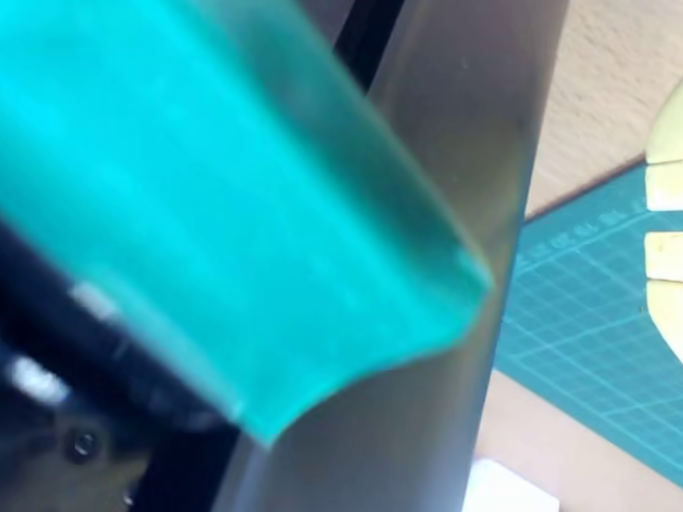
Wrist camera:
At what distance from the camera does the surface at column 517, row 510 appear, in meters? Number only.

0.568

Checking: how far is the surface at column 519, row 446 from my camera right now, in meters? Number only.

0.536

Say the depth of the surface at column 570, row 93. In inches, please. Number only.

11.6

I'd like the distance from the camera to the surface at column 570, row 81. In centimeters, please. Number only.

29.0

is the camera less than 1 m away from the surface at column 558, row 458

Yep

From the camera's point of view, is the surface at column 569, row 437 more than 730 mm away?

Nope

